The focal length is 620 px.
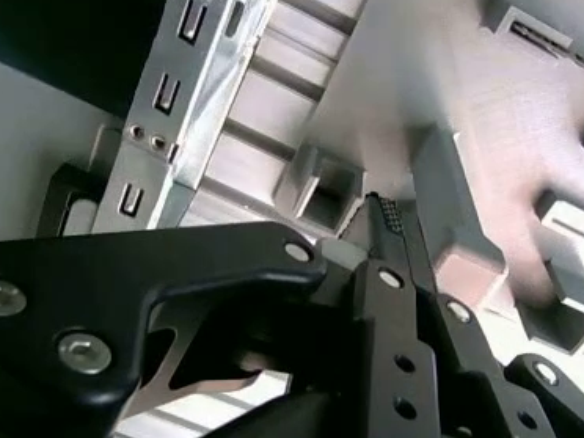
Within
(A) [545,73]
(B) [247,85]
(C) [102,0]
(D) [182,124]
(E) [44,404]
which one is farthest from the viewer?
(B) [247,85]

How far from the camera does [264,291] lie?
0.356 ft

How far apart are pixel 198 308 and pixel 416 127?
0.892ft

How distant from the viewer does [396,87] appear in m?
0.34

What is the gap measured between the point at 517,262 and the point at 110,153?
0.881 feet

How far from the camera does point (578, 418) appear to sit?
10.3 cm

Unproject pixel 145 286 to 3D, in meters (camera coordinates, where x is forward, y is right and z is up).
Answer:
(0.092, -0.021, -0.010)

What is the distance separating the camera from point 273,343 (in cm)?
11.3

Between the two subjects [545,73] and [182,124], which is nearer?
[182,124]

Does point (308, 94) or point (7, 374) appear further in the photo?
point (308, 94)

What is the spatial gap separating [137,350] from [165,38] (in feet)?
0.39

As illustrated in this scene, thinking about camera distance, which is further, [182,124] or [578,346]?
[578,346]

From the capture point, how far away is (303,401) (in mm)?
88

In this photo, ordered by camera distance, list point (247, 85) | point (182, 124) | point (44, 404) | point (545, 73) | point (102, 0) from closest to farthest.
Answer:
point (44, 404), point (182, 124), point (102, 0), point (545, 73), point (247, 85)

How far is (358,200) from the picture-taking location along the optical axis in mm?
331

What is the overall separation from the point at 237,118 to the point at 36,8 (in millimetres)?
135

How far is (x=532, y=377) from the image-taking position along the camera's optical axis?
4.37 inches

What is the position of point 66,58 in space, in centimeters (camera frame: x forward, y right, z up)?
(22.3, -7.6, 5.4)

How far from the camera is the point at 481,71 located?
1.090 feet

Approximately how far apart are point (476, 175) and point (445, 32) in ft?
0.27

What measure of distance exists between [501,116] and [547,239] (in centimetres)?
8.5

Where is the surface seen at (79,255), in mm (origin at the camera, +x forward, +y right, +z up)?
(93, -31, -5)

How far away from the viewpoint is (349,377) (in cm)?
9.3
